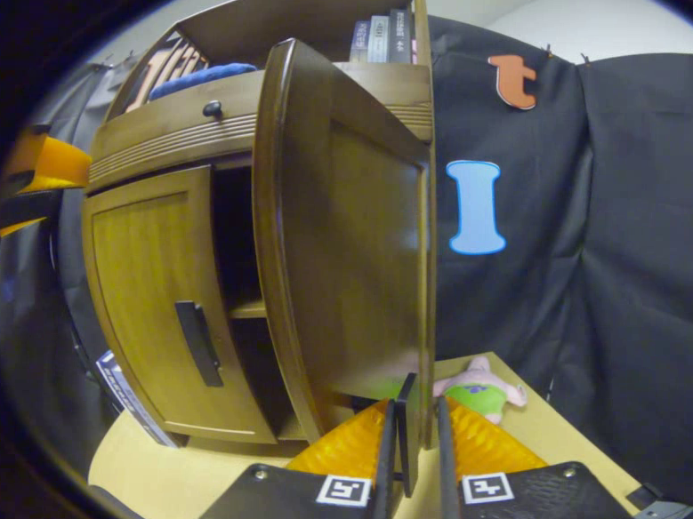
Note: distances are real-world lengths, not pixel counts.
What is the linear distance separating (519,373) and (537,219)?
618 millimetres

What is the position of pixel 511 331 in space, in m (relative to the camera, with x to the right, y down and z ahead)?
(0.515, 0.259, 0.760)

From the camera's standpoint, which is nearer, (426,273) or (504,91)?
(426,273)

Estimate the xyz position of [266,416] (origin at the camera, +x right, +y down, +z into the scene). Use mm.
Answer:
(-148, 280, 391)

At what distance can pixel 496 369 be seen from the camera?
2.119 feet

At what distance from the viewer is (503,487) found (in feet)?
0.150

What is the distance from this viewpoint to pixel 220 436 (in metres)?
0.386

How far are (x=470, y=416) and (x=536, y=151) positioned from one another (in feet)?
2.854

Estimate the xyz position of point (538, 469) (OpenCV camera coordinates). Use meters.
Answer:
(0.053, 0.072, 0.048)

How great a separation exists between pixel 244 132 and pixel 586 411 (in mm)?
1288

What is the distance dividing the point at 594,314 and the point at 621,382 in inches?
11.25

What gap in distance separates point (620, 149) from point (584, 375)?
90.0 centimetres

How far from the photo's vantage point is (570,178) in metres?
0.656

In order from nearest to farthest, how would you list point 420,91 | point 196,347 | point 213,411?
point 420,91 < point 196,347 < point 213,411

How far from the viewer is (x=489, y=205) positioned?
67.6 cm

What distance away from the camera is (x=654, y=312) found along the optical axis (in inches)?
16.14

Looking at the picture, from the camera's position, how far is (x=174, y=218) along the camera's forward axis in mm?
312

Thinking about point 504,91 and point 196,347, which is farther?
point 504,91

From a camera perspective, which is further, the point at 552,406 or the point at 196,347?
the point at 552,406

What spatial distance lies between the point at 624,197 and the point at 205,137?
987 millimetres

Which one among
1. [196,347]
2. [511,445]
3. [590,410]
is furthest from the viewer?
[590,410]

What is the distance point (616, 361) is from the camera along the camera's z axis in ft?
1.715

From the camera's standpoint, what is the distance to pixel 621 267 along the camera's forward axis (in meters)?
0.538
